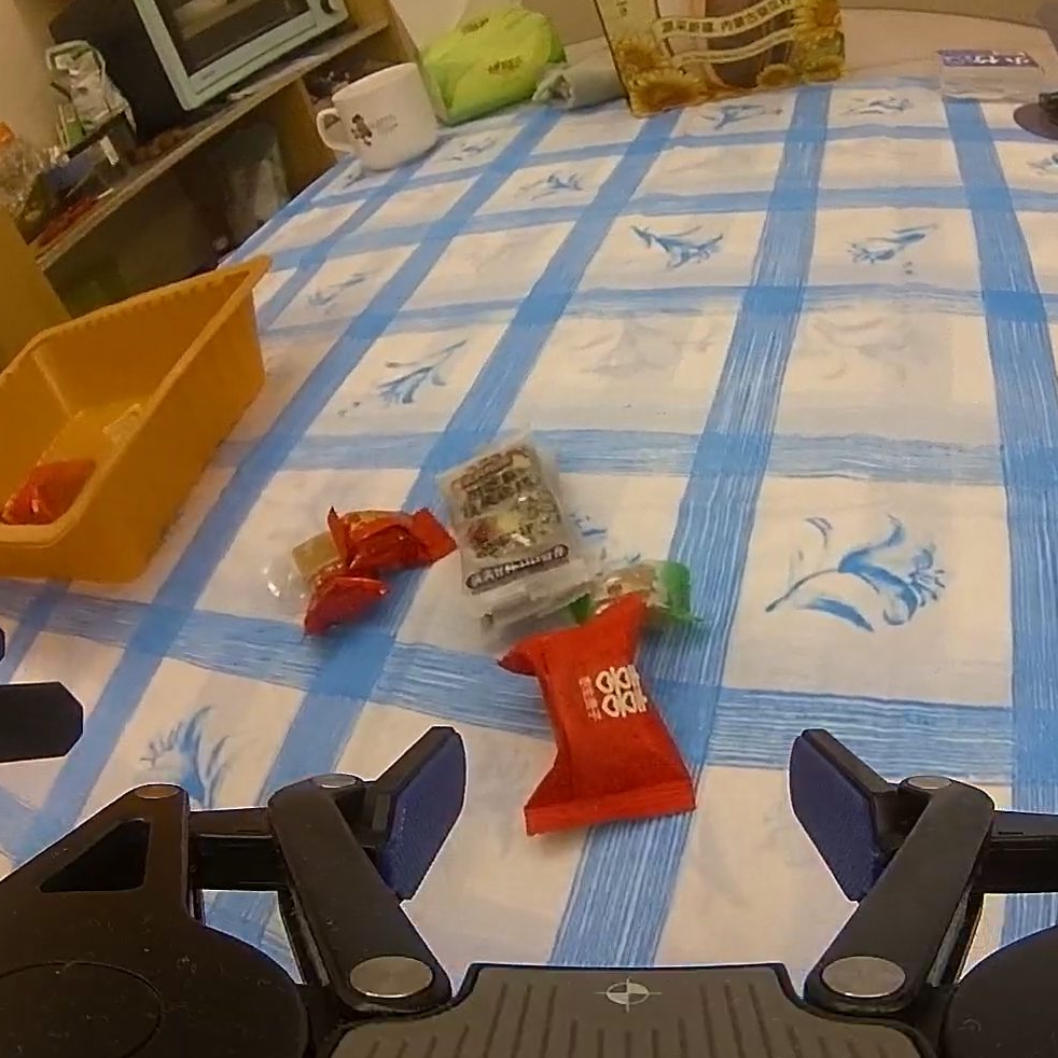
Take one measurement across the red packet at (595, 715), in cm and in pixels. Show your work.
Physical span ≈ 5.8 cm
Edges: (581, 625), (612, 820)
Span in the image = sqrt((612 - 581)^2 + (820 - 625)^2) = 197 px
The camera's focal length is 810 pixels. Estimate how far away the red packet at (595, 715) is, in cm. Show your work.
Distance = focal length * physical span / span in the image = 810 * 5.8 / 197 = 23.8 cm
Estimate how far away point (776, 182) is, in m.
0.46
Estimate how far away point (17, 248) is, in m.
0.72
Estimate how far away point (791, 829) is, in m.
0.21
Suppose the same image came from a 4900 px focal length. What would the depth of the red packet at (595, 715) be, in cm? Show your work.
Distance = focal length * physical span / span in the image = 4900 * 5.8 / 197 = 144.3 cm
